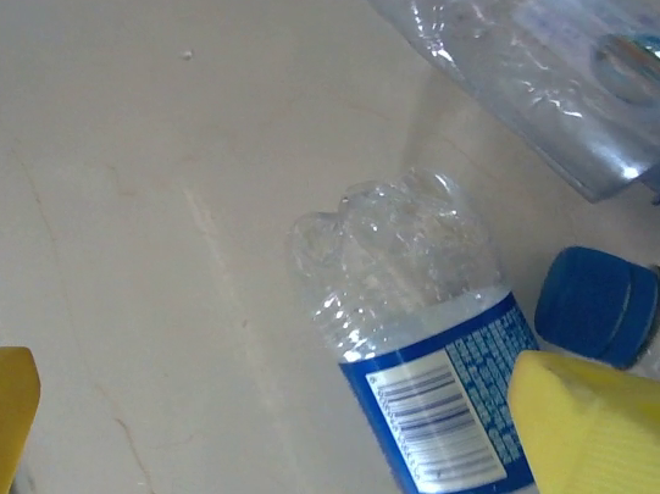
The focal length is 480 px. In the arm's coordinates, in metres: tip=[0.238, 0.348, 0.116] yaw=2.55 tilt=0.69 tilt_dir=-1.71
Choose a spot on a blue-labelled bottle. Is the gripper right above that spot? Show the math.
Blue-labelled bottle: at (428, 336)
Spot straight below the gripper: (329, 339)
Offset right in the image: about 0.027 m
Offset up in the image: about 0.003 m
Image right, in the arm's axes = (cos(yaw), sin(yaw)) = (cos(2.55), sin(2.55)) = (-0.830, 0.558)
Image up, in the arm's axes = (-sin(yaw), cos(yaw)) = (-0.558, -0.830)
Move = offset right * image right + offset up * image up = 0.027 * (-0.830, 0.558) + 0.003 * (-0.558, -0.830) = (-0.024, 0.013) m
Target = tip + move = (0.238, 0.348) + (-0.024, 0.013) = (0.214, 0.361) m
Distance to move = sqrt((-0.024)^2 + 0.013^2) = 0.027 m
Lined up (within 0.02 m)? 0.027 >= 0.02, so no
